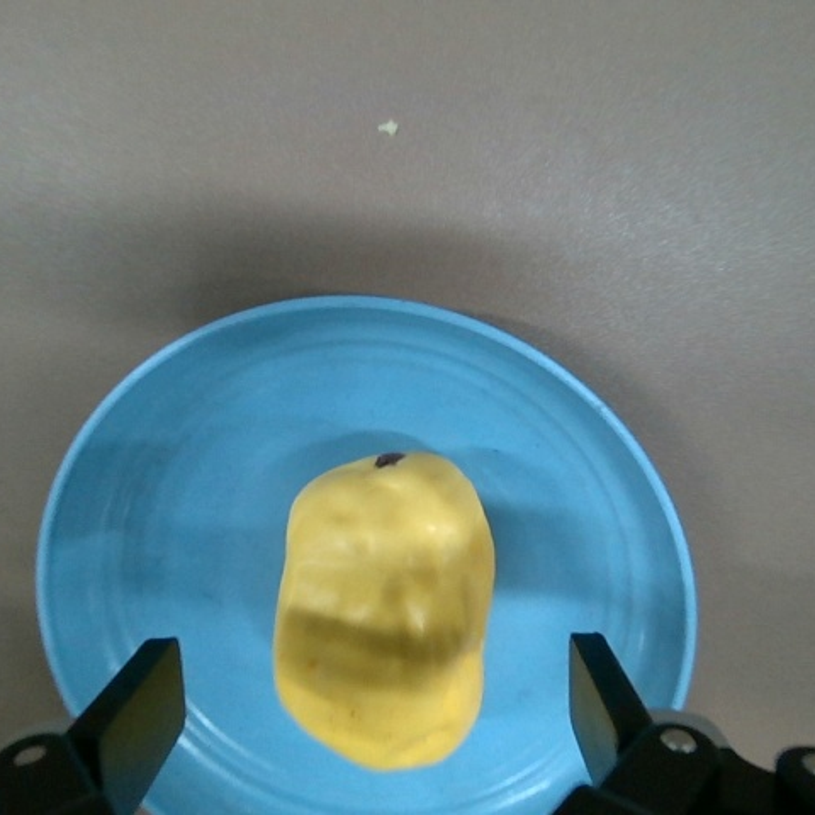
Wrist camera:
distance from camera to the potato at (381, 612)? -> Somewhere near 6.3 inches.
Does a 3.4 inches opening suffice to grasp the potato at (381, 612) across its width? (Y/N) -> Y.
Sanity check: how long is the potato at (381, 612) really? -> I'd say 3.3 inches.
